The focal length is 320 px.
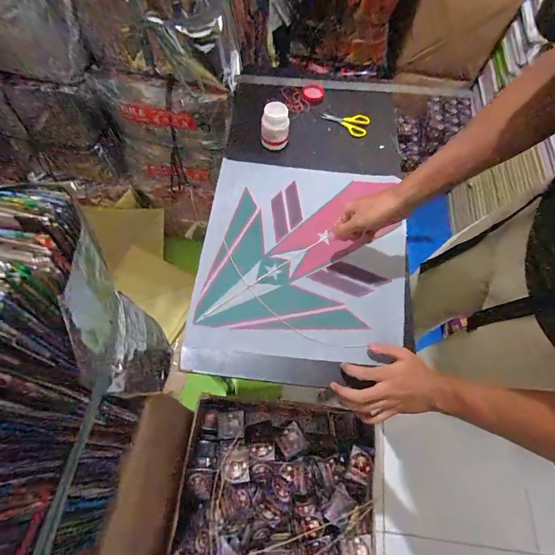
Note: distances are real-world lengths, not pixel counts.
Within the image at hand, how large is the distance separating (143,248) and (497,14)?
1.670 m

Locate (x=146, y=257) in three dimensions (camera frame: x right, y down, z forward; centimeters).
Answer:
(-51.1, -7.8, 125.5)

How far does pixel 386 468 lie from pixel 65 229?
4.318 ft

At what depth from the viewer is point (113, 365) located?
0.399 m

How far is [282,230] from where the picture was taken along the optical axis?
636 millimetres

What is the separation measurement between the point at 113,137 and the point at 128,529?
954 mm

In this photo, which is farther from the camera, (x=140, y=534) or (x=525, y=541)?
(x=525, y=541)

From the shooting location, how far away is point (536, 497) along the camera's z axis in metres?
1.123

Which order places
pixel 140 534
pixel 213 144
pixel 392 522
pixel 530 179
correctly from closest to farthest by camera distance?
pixel 530 179 → pixel 140 534 → pixel 213 144 → pixel 392 522

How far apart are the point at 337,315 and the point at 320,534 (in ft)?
1.496

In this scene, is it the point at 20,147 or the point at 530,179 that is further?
the point at 20,147

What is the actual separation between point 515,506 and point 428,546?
358 millimetres

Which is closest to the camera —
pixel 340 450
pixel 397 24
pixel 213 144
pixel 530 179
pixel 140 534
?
pixel 530 179

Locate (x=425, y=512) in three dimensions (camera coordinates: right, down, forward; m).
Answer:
(0.509, 0.807, 1.107)

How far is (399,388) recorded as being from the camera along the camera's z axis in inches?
19.06

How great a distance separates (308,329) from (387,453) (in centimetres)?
96.0

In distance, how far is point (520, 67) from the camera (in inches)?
48.24

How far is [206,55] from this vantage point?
0.756m

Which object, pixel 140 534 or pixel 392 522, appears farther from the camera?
pixel 392 522

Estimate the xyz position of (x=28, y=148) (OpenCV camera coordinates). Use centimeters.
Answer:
(-76.6, -39.8, 98.8)

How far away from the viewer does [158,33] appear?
69.5 cm

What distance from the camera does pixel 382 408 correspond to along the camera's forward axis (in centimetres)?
51.4

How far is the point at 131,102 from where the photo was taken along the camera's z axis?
849mm
